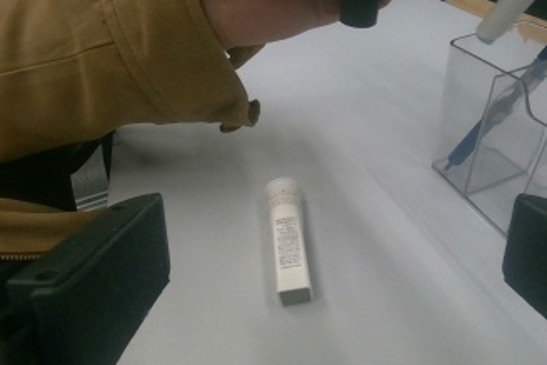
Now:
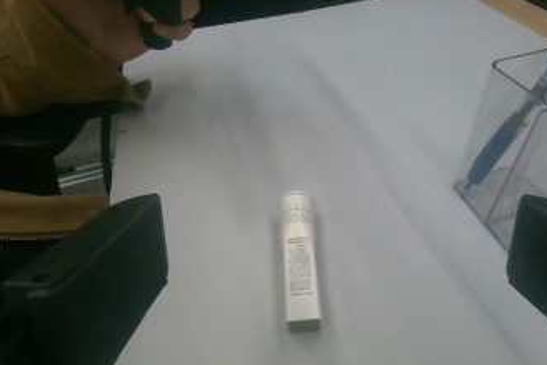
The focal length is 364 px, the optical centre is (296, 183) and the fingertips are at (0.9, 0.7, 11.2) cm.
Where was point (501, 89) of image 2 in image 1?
[463, 66]
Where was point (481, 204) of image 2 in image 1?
[460, 179]
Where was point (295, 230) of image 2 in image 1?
[283, 212]
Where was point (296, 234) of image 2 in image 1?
[283, 215]
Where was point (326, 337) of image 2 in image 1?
[316, 306]
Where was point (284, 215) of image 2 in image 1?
[272, 200]
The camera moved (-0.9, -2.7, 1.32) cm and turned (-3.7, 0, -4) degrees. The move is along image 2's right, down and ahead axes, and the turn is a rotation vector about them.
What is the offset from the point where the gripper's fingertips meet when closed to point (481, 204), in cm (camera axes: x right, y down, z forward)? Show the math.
Match in image 1: (460, 179)
Lens distortion: small
Without the rotation = (460, 179) rotated by (3.7, 0, 4) degrees = (461, 167)
Disparity in y = 167 - 204 = -37 px
Pixels from centre = 167 - 183 = -16 px
Depth = (focal length * move down - pixels from centre * move ahead) / disparity = (364 * (-2.7) - (-16) * 1.32) / (-37) = (-982.8 - (-21.12)) / (-37) = -961.68 / (-37) = 26.0 cm
Right of the camera = (x - centre x) * depth / focal length = (481 - 296) * 26.0 / 364 = 13.2 cm
Down from the camera = (y - centre y) * depth / focal length = (204 - 183) * 26.0 / 364 = 1.5 cm
Offset = (right, down, depth) - fingertips = (13.2, 1.5, 26.0) - (0.9, 0.7, 11.2) = (12.3, 0.8, 14.8) cm
Between the fingers? no
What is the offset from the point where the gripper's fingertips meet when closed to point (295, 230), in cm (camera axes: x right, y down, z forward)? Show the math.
Match in image 1: (283, 212)
Lens distortion: small
Without the rotation = (283, 212) rotated by (3.7, 0, 4) degrees = (282, 187)
Disparity in y = 187 - 230 = -43 px
Pixels from centre = 187 - 183 = 4 px
Depth = (focal length * move down - pixels from centre * move ahead) / disparity = (364 * (-2.7) - 4 * 1.32) / (-43) = (-982.8 - 5.28) / (-43) = -988.08 / (-43) = 23.0 cm
Right of the camera = (x - centre x) * depth / focal length = (295 - 296) * 23.0 / 364 = -0.1 cm
Down from the camera = (y - centre y) * depth / focal length = (230 - 183) * 23.0 / 364 = 3.0 cm
Offset = (right, down, depth) - fingertips = (-0.1, 3.0, 23.0) - (0.9, 0.7, 11.2) = (-1.0, 2.3, 11.8) cm
Between the fingers? no
